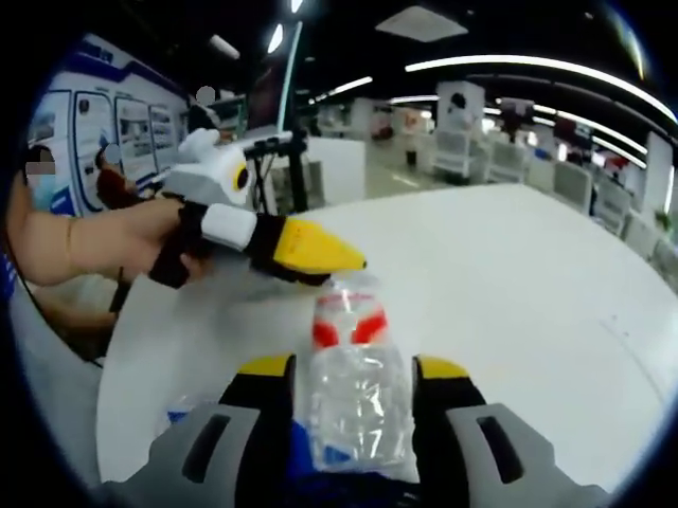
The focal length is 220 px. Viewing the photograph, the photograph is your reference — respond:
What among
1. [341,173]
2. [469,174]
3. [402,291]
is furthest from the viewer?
[469,174]

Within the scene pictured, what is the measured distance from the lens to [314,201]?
1.796m

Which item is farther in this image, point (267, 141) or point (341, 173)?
point (341, 173)

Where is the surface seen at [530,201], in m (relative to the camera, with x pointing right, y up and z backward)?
(0.529, 0.165, -0.485)

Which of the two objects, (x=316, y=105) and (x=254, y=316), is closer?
(x=254, y=316)

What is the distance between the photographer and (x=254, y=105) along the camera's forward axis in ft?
1.457

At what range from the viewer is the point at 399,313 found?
0.648ft

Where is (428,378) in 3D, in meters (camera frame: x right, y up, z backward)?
(0.034, -0.052, -0.082)

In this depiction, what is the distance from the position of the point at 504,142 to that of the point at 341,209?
2634mm

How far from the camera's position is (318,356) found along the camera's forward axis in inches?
4.33

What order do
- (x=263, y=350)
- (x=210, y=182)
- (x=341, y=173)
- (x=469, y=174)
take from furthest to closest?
(x=469, y=174) > (x=341, y=173) > (x=263, y=350) > (x=210, y=182)

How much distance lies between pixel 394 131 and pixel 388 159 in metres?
0.741

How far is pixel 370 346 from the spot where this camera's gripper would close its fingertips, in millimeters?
20

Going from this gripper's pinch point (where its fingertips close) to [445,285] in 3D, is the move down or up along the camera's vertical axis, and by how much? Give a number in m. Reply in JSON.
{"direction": "up", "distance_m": 0.026}

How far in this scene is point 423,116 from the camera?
4.100 m

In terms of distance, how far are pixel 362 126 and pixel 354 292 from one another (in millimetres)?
5525

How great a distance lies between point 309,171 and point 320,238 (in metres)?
1.722

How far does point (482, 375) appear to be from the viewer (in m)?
0.134

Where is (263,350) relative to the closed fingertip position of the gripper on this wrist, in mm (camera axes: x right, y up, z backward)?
(-83, -22, -38)

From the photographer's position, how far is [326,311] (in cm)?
13.2

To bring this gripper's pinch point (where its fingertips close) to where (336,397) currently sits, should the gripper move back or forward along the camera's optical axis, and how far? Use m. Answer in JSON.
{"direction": "back", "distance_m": 0.033}

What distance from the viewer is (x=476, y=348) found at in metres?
0.156

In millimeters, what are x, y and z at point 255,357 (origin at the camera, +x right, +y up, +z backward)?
(-76, -81, -159)

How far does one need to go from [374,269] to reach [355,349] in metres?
0.152

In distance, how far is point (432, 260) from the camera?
10.40 inches

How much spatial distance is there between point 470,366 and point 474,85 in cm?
565.4
